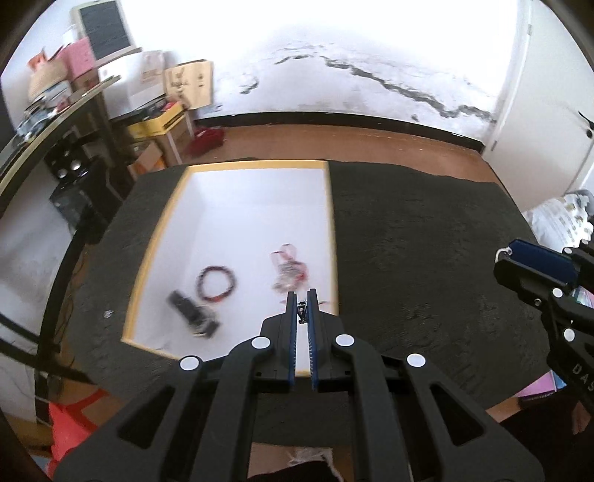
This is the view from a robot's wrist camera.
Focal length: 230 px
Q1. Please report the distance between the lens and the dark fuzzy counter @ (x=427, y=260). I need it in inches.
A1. Roughly 14.5 in.

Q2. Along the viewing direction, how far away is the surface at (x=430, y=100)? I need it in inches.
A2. Roughly 48.3 in.

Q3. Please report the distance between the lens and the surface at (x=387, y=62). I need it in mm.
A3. Roughly 1067 mm.

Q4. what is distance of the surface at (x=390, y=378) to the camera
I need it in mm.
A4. Roughly 63 mm.

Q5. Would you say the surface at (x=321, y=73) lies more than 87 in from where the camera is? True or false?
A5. False.

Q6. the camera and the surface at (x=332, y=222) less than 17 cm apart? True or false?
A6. False.

